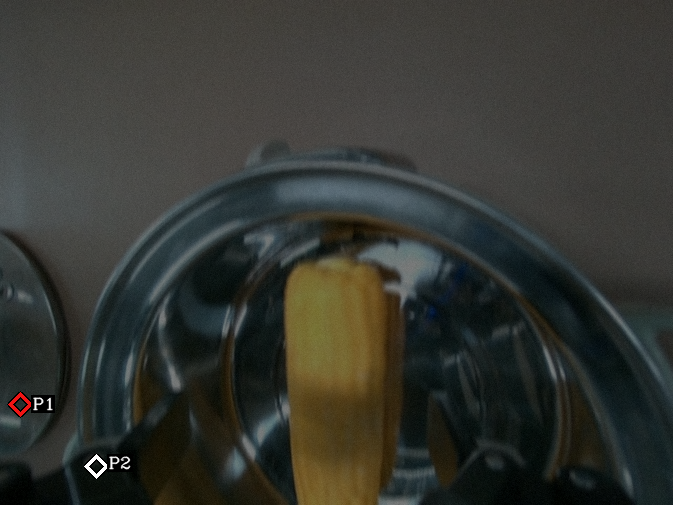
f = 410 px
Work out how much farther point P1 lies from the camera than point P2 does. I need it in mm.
298
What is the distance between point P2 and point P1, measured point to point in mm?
403
